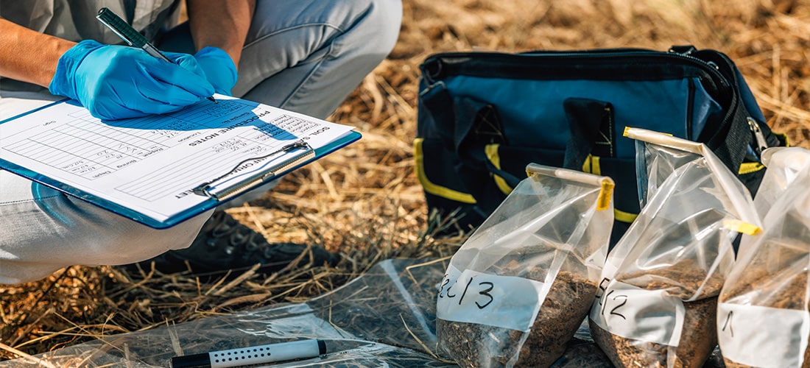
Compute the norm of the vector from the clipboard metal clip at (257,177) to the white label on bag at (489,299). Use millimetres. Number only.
235
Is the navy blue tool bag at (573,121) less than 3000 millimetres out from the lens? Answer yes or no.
yes
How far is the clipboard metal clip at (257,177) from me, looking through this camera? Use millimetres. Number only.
990
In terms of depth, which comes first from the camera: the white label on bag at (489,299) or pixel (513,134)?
white label on bag at (489,299)
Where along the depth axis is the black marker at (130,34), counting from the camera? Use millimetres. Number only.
1118
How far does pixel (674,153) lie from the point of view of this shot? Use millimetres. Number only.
1055
